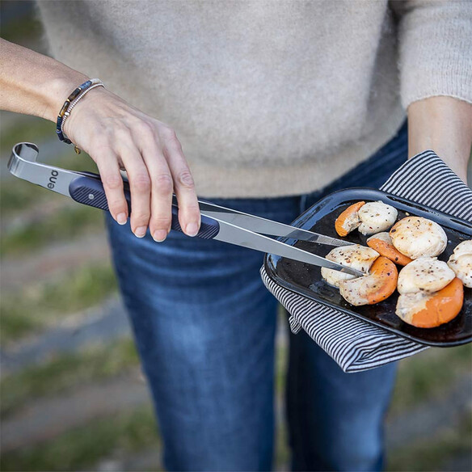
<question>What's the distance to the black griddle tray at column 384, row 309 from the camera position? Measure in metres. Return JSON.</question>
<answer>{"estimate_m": 0.870}</answer>
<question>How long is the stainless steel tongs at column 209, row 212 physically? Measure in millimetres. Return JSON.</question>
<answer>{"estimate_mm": 343}</answer>
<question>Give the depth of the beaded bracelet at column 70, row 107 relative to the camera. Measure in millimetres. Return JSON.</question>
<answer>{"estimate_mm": 846}</answer>
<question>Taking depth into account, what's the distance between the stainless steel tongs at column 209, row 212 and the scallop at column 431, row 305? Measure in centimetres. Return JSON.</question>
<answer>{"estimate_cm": 22.2}</answer>
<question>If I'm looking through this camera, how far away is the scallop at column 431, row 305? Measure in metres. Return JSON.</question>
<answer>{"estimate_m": 0.830}</answer>
